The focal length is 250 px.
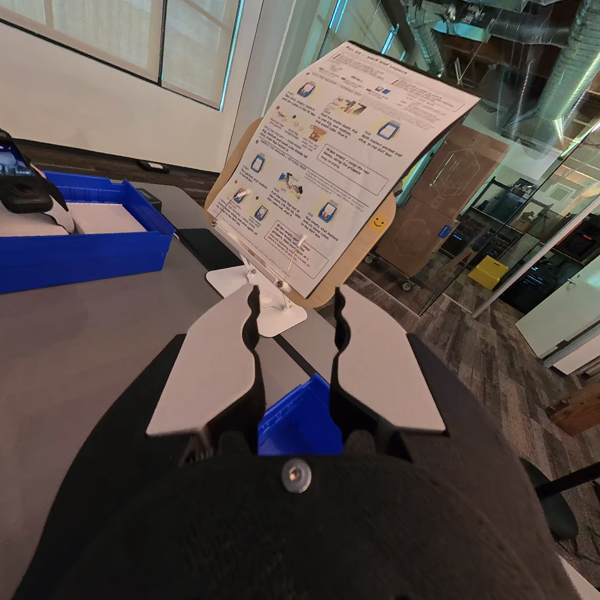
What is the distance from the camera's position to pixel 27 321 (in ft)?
1.152

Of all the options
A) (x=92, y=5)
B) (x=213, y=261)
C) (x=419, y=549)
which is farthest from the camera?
(x=92, y=5)

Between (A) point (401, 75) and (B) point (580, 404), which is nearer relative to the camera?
(A) point (401, 75)

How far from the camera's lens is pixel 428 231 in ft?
8.930

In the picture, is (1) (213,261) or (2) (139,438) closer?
(2) (139,438)

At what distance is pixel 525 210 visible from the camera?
4.588 metres

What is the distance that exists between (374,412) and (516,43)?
18.233ft

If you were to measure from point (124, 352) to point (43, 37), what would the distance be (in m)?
2.964

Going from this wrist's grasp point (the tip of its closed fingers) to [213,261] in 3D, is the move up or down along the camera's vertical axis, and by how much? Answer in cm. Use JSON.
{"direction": "up", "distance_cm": 9.0}

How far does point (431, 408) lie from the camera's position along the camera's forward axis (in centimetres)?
6.7

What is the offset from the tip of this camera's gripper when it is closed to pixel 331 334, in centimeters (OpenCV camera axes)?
(7.9, 9.1, 47.2)

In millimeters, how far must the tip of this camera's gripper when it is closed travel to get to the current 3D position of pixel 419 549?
116

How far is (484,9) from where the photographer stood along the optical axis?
9.388 ft

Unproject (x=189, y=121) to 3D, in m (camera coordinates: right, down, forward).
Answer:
(-1.257, -2.027, 2.856)

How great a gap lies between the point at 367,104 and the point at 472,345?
3.002 m

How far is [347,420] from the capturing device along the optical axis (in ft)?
0.238

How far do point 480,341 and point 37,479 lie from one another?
353.8 cm

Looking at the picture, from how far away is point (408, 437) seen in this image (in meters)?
0.061

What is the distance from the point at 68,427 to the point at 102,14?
3.193m

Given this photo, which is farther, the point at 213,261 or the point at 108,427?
the point at 213,261

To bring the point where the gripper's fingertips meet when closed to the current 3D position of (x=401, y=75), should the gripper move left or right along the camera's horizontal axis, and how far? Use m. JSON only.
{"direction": "right", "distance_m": 0.177}

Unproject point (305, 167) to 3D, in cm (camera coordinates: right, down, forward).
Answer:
(0.9, -22.7, 43.2)

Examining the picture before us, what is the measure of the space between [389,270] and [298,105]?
3269 mm

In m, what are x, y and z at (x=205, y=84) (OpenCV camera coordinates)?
(-1.042, -2.375, 2.774)

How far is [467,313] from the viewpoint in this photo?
3.452 meters

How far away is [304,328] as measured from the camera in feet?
1.944

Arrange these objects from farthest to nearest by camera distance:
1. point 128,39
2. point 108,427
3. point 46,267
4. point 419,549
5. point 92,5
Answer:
point 128,39
point 92,5
point 46,267
point 108,427
point 419,549
